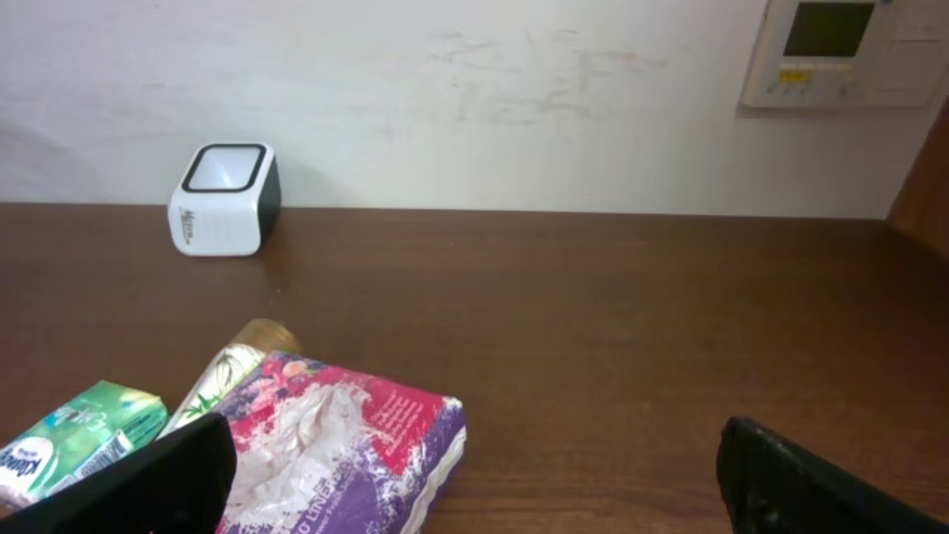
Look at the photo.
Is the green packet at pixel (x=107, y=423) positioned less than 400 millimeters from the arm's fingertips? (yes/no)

Yes.

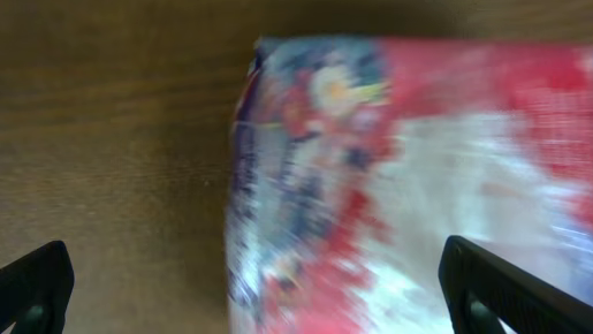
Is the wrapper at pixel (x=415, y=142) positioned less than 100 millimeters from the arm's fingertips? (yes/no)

Yes.

